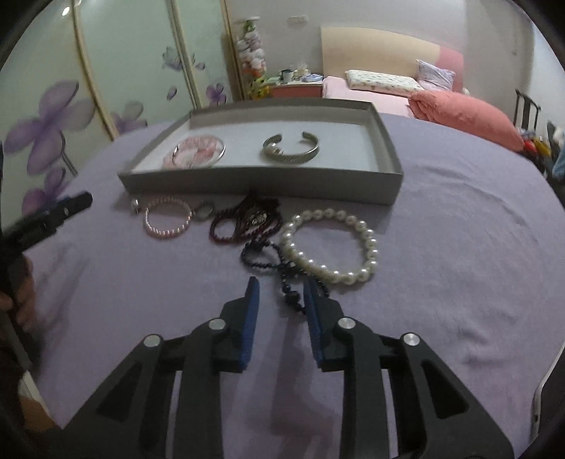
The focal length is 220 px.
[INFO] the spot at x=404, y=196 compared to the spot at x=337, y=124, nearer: the spot at x=404, y=196
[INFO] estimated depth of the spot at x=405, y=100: 121 cm
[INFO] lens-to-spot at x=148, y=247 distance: 18 cm
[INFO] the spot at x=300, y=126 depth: 29 cm
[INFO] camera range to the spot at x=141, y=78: 79 cm
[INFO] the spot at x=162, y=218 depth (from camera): 20 cm
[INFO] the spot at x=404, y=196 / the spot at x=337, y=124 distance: 17 cm
